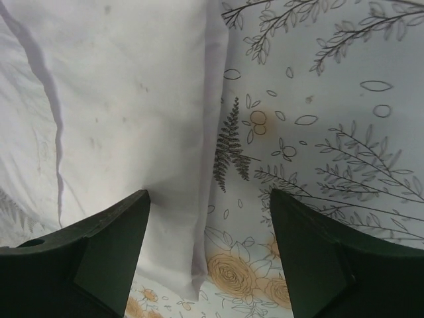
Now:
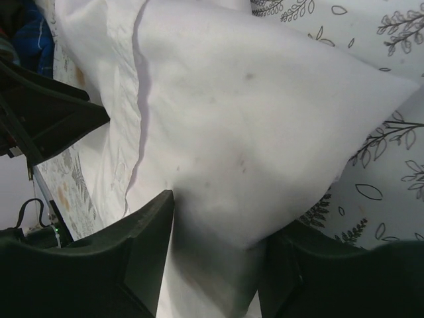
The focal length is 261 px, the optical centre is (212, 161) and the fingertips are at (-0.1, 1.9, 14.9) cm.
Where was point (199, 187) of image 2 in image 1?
[120, 125]
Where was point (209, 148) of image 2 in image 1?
[112, 89]
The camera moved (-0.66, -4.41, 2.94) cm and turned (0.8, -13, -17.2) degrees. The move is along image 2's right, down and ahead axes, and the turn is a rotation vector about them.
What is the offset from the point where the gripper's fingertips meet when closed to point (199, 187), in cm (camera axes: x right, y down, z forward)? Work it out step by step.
Same point in image 1: (120, 125)
Lens distortion: small
Corrected for the turn = (120, 125) rotated by (-0.8, 13, 17.2) degrees = (195, 114)
Parallax in y = 114 - 187 = -73 px
Pixels from centre = 114 - 161 = -47 px
Depth = (focal length · move down - pixels from centre · move ahead) / parallax = (261 · (-4.41) - (-47) · 2.94) / (-73) = (-1151.01 - (-138.18)) / (-73) = -1012.83 / (-73) = 13.9 cm
Right of the camera = (x - centre x) · depth / focal length = (199 - 212) · 13.9 / 261 = -0.7 cm
Down from the camera = (y - centre y) · depth / focal length = (187 - 161) · 13.9 / 261 = 1.4 cm
From the fingertips = (right, down, depth) - fingertips = (-0.7, 1.4, 13.9) - (-0.1, 1.9, 14.9) = (-0.6, -0.5, -1.0) cm
If I closed now, would that point be between the fingertips? maybe
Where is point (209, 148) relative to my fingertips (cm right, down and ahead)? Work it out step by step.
Same point in image 1: (112, 89)
Lens distortion: small
Corrected for the turn = (112, 89) rotated by (-0.8, 13, 17.2) degrees = (198, 80)
Parallax in y = 80 - 148 = -68 px
Pixels from centre = 80 - 161 = -81 px
Depth = (focal length · move down - pixels from centre · move ahead) / parallax = (261 · (-4.41) - (-81) · 2.94) / (-68) = (-1151.01 - (-238.14)) / (-68) = -912.87 / (-68) = 13.4 cm
Right of the camera = (x - centre x) · depth / focal length = (209 - 212) · 13.4 / 261 = -0.2 cm
Down from the camera = (y - centre y) · depth / focal length = (148 - 161) · 13.4 / 261 = -0.7 cm
From the fingertips = (right, down, depth) - fingertips = (-0.2, -0.7, 13.4) - (-0.1, 1.9, 14.9) = (-0.1, -2.6, -1.5) cm
If I closed now, would that point be between the fingertips? no
